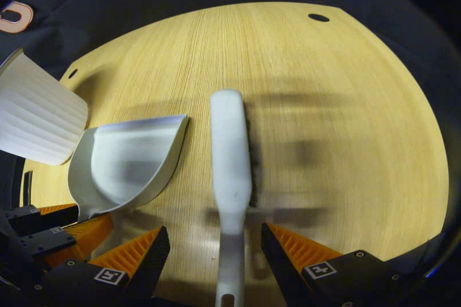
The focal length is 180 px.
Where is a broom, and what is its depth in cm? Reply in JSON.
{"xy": [230, 170], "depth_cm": 15.9}
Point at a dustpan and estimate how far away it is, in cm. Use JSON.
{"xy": [126, 164], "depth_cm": 24.9}
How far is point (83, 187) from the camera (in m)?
0.235
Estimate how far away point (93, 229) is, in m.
0.160
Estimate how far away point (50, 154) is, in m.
0.259
